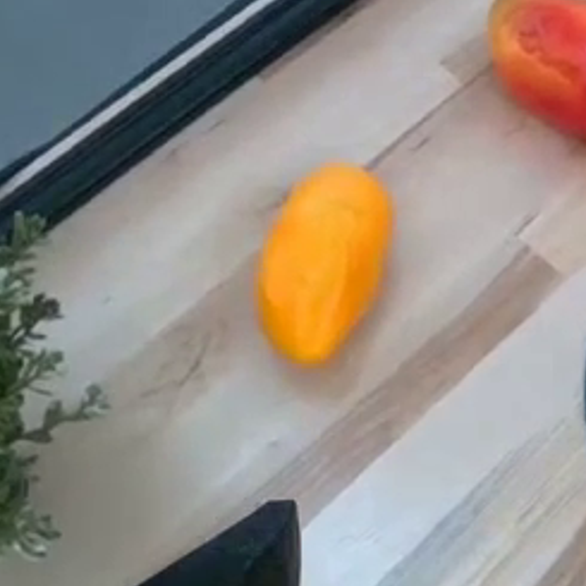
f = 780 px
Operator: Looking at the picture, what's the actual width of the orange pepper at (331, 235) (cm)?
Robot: Approximately 5.8 centimetres
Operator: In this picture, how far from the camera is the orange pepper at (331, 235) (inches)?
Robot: Approximately 14.8 inches
